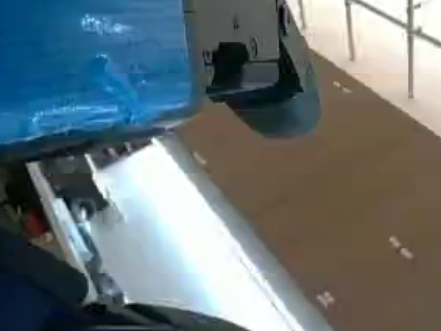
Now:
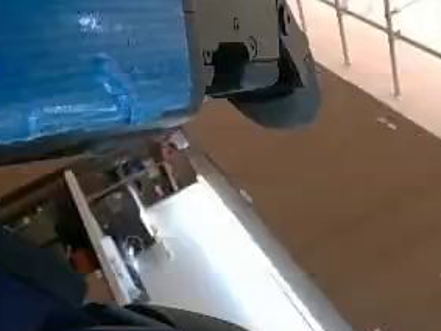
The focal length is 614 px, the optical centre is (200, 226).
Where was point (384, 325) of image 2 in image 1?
[333, 288]
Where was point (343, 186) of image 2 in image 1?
[297, 150]
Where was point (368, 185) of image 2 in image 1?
[321, 149]
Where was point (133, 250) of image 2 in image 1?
[85, 213]
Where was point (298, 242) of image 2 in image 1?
[251, 206]
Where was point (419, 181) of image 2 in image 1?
[372, 147]
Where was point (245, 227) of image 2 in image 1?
[198, 190]
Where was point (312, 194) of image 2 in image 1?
[266, 158]
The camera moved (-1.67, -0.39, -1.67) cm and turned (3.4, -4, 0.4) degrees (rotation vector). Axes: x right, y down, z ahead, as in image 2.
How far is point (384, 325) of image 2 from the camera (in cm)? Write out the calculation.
Same point in image 1: (333, 288)
Lens distortion: small
Corrected for the turn = (333, 288) rotated by (-3.4, 4, -0.4) degrees = (380, 325)
Shift in x = 380 - 384 = -4 px, too small to triangulate
Depth ≈ 218.2 cm
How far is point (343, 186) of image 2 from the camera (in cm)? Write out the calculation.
Same point in image 1: (297, 150)
Lens distortion: small
Corrected for the turn = (297, 150) rotated by (-3.4, 4, -0.4) degrees = (340, 185)
Shift in x = 340 - 343 = -3 px, too small to triangulate
Depth ≈ 275.0 cm
